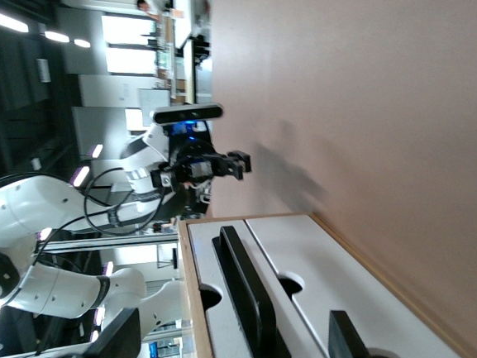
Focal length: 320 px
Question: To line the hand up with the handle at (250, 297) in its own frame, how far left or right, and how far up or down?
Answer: right: 1 cm / down: 3 cm

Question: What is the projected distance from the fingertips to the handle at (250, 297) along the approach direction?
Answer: 8 cm

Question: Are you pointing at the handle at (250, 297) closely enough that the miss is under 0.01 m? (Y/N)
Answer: N

